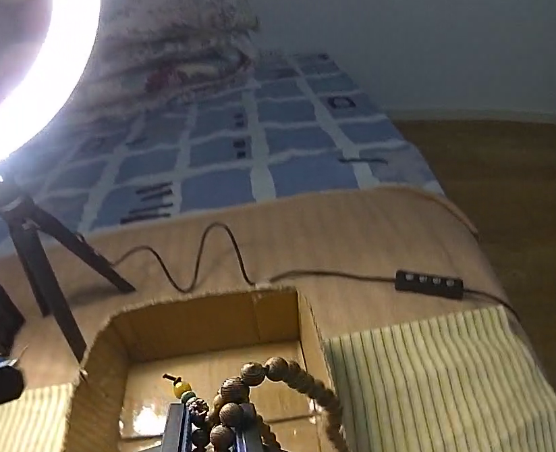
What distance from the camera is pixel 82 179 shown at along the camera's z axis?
75.5 centimetres

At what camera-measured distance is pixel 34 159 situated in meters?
0.936

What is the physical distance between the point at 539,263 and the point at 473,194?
322mm

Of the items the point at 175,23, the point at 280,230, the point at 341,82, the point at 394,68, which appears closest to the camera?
the point at 280,230

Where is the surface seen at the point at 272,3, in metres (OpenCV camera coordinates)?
(0.013, -0.808, 1.348)

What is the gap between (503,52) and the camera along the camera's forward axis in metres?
1.452

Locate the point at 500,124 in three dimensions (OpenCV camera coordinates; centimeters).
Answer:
(96.5, -47.4, 158.5)

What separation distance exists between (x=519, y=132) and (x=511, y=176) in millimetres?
443

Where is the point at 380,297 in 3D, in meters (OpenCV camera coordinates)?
(0.099, 0.065, 0.386)

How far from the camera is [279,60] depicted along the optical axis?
4.477 feet

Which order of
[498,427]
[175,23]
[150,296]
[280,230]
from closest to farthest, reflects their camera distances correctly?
[498,427], [150,296], [280,230], [175,23]

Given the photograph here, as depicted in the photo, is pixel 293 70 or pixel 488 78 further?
pixel 488 78

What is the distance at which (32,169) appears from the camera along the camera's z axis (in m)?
0.872

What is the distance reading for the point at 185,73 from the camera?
3.334 ft

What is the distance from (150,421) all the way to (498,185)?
1.250 metres

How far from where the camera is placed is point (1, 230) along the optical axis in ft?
2.122

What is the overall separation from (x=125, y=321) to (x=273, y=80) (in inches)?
38.08

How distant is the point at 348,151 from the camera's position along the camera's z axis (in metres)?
0.690

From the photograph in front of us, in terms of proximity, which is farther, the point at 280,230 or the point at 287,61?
the point at 287,61

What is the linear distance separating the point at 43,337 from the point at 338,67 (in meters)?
1.114

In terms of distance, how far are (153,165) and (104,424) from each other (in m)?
0.559

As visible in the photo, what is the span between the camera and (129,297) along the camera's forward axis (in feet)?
1.426

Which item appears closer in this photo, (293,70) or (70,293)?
(70,293)
